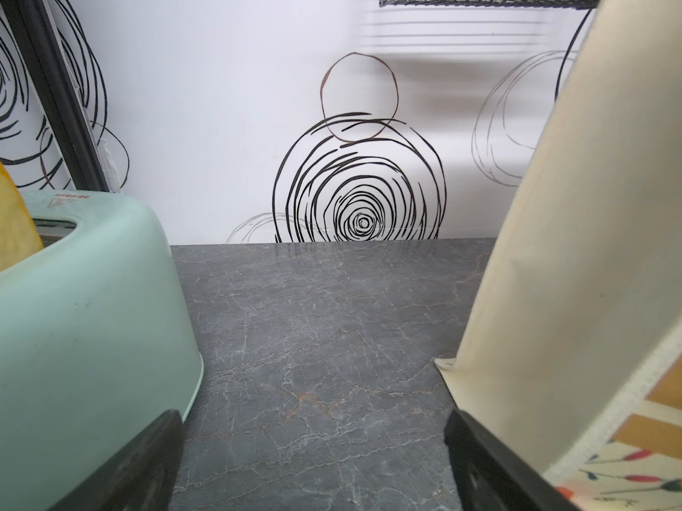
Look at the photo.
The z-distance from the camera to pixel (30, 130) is 32.8 cm.
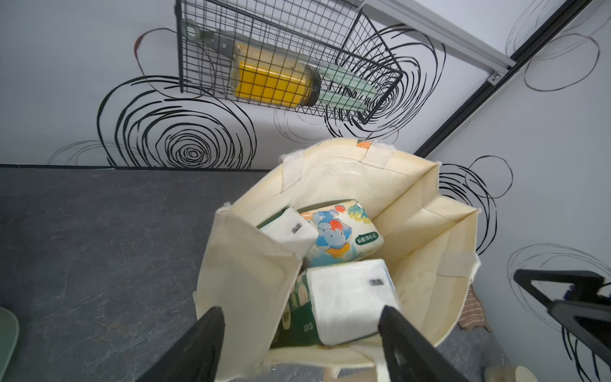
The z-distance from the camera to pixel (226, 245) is 15.8 cm.
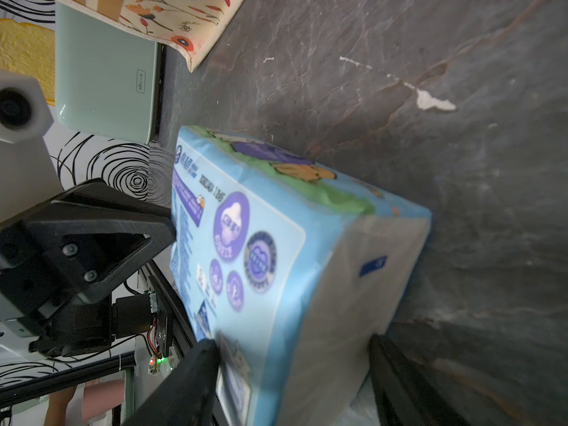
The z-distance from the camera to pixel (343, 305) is 7.1 cm.
